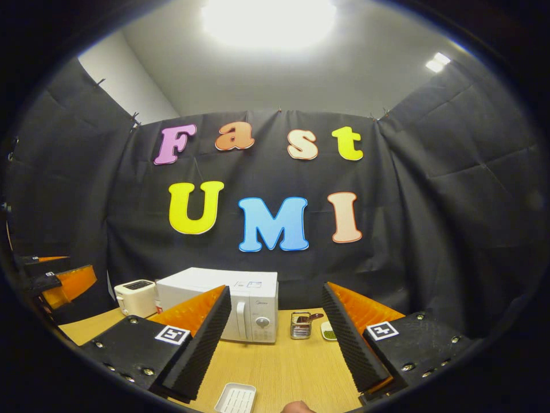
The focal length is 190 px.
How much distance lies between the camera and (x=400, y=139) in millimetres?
855

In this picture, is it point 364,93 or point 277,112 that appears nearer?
point 277,112

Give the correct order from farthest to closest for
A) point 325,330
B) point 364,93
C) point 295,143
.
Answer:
1. point 364,93
2. point 295,143
3. point 325,330

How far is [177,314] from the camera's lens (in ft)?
0.290

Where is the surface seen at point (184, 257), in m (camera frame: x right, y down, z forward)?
(-0.474, 0.304, 0.850)

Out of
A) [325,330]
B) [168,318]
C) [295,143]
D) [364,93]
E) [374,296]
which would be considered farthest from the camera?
[364,93]

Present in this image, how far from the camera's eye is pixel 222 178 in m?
0.954

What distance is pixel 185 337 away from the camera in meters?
0.059

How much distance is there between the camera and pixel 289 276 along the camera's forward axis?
0.846 metres

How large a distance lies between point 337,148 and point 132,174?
4.304 ft

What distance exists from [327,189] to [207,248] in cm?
72.1

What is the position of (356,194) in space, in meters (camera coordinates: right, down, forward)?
(0.447, -0.075, 0.944)

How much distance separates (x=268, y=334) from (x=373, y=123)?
1.495 metres

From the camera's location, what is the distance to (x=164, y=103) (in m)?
1.955

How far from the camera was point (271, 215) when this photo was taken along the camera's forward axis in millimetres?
919

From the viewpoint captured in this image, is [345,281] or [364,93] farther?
[364,93]

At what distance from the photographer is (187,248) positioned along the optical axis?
2.830 feet

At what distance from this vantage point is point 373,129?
1.052 metres

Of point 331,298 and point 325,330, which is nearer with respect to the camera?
point 331,298

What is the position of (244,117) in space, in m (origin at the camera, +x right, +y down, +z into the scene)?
(-0.196, -0.649, 1.053)

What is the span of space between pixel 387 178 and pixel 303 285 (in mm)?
816

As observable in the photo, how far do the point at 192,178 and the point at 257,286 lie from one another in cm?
73.7

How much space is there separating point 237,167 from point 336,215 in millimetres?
603
